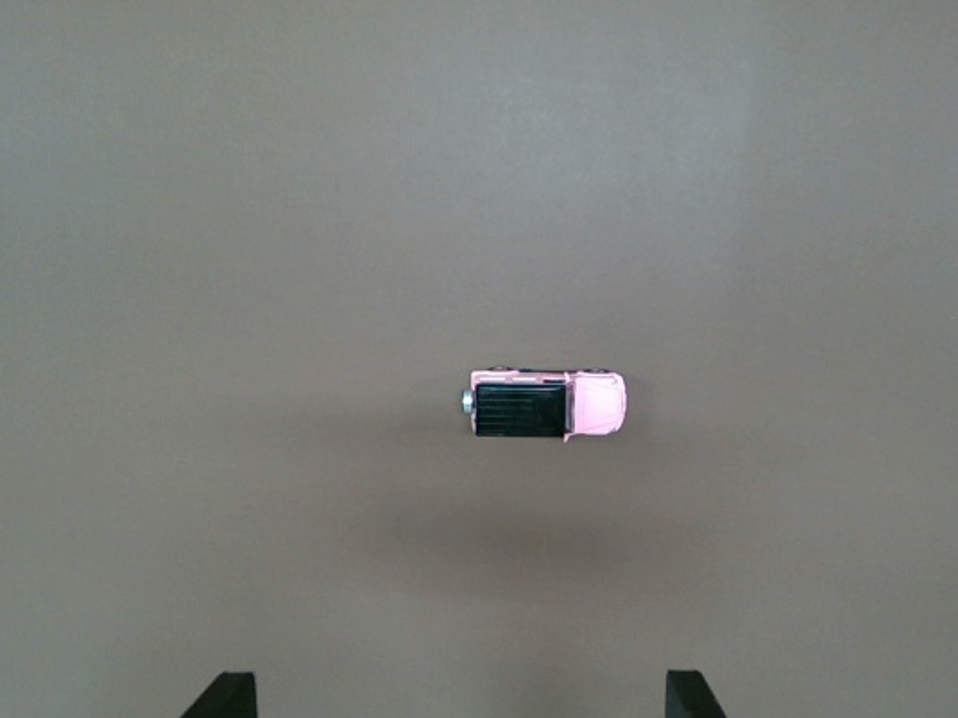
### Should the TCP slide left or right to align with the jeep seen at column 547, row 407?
right

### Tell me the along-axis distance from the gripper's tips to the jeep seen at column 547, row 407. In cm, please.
38.4

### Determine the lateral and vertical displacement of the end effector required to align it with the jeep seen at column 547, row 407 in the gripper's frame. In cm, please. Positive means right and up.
[4.1, 3.8]

